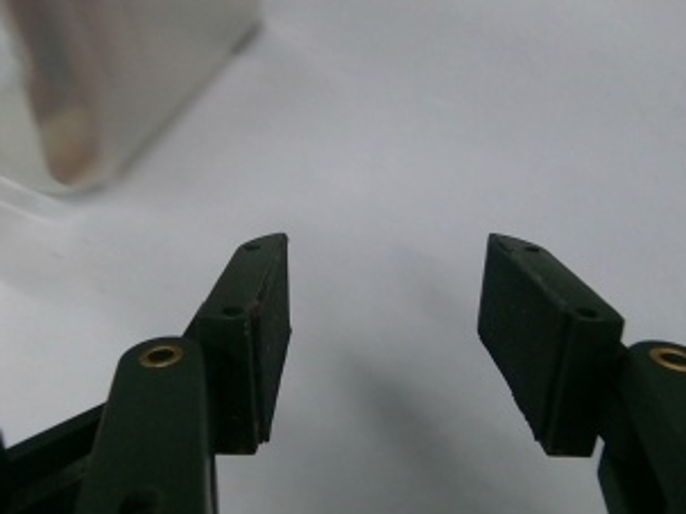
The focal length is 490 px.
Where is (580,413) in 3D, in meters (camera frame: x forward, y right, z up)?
(0.075, 0.036, -0.024)

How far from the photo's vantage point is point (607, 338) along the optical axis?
70mm

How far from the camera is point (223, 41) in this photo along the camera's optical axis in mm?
202

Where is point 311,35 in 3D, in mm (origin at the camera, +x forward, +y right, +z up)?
(218, -14, 99)

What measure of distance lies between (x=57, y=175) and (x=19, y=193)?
3.1 centimetres

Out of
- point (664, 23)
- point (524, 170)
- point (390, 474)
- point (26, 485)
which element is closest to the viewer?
point (26, 485)

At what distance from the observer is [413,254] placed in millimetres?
156

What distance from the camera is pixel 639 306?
144mm

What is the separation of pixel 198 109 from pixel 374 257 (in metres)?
0.097

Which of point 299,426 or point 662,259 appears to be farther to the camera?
point 662,259

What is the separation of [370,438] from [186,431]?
0.266ft

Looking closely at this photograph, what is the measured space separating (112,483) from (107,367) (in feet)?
0.335

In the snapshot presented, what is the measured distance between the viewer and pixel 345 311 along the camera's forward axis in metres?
0.146

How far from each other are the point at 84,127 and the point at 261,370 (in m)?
0.117

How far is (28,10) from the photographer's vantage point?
116 mm

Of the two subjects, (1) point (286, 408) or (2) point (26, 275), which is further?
(2) point (26, 275)

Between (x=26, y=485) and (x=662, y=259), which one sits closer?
(x=26, y=485)

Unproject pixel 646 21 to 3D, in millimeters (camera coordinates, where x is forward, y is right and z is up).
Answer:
(216, 135, 105)

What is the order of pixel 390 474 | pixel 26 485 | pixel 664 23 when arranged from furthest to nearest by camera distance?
pixel 664 23 > pixel 390 474 > pixel 26 485

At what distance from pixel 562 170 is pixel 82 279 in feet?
0.539

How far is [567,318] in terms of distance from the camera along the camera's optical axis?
0.234 ft

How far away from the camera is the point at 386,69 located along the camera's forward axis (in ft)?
0.670

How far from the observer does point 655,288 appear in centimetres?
14.6
